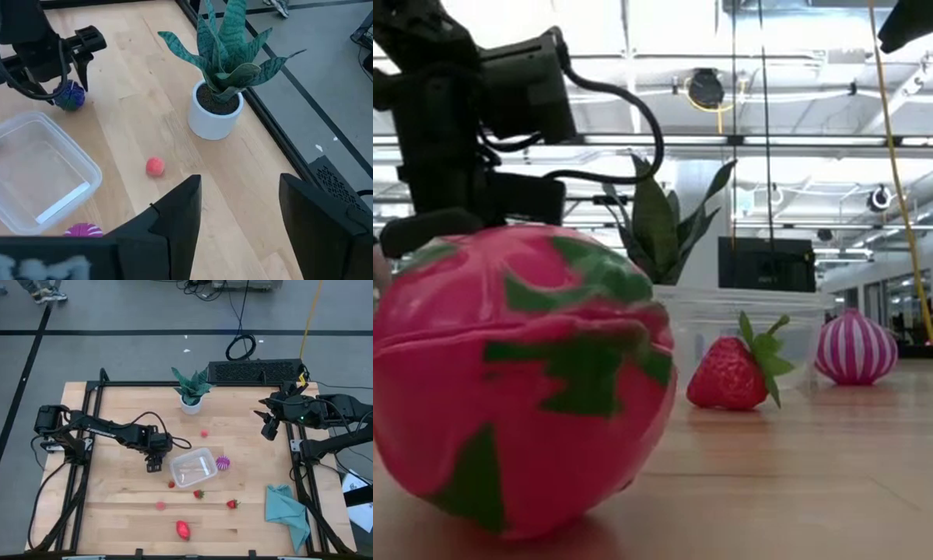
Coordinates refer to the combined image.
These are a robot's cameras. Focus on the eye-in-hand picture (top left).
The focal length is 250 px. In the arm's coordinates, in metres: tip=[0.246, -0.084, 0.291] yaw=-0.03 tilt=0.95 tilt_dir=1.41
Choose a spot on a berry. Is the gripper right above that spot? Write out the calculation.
Berry: at (70, 95)
Where the gripper would land: (184, 268)
Error right in the picture ≈ -0.216 m
Error up in the picture ≈ 0.250 m
Picture right, in the arm's axes = (cos(yaw), sin(yaw)) = (cos(-0.03), sin(-0.03)) = (1.000, -0.030)
Picture up, in the arm's axes = (-sin(yaw), cos(yaw)) = (0.030, 1.000)
Move = error right * picture right + error up * picture up = -0.216 * (1.000, -0.030) + 0.250 * (0.030, 1.000) = (-0.208, 0.256) m
New position = tip + move = (0.246, -0.084) + (-0.208, 0.256) = (0.038, 0.172) m
Length of the move = sqrt((-0.208)^2 + 0.256^2) = 0.330 m
Lined up (within 0.02 m)? 0.330 >= 0.02, so no
